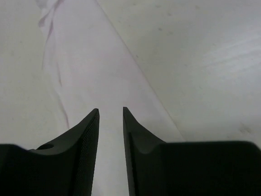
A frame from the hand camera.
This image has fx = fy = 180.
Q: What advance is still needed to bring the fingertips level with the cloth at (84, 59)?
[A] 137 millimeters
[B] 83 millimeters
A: [A] 137 millimeters
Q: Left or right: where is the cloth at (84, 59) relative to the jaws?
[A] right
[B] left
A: [B] left
